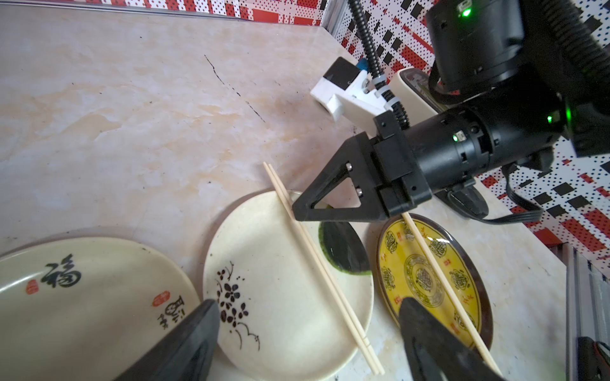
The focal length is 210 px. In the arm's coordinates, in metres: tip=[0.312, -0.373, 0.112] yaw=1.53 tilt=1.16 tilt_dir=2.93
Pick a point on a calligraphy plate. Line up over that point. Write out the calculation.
Calligraphy plate: at (87, 292)
Spot straight below the gripper: (265, 334)
Gap right in the picture ~ -0.121 m
Gap up in the picture ~ 0.018 m
Picture right, in the arm's axes = (cos(yaw), sin(yaw)) = (cos(1.53), sin(1.53)) = (0.041, 0.999)
Picture up, in the arm's axes = (-sin(yaw), cos(yaw)) = (-0.999, 0.041)
Move = gap right * picture right + gap up * picture up = -0.121 * (0.041, 0.999) + 0.018 * (-0.999, 0.041) = (-0.023, -0.120) m
New position = tip + move = (0.312, -0.373) + (-0.023, -0.120) = (0.289, -0.493) m
Length of the move = sqrt((-0.023)**2 + (-0.120)**2) = 0.122 m
Lined up to begin with (within 0.02 m)? 0.122 >= 0.02, so no
